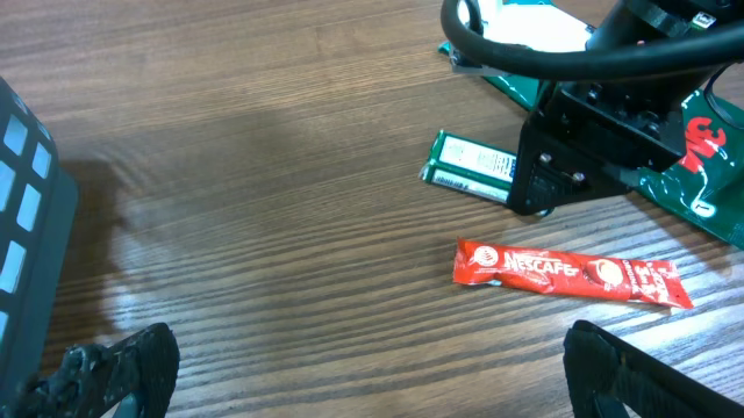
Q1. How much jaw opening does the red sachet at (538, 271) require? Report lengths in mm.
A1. approximately 27 millimeters

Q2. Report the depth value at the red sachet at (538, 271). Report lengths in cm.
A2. approximately 24.6 centimeters

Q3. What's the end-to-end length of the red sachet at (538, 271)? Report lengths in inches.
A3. approximately 5.9 inches

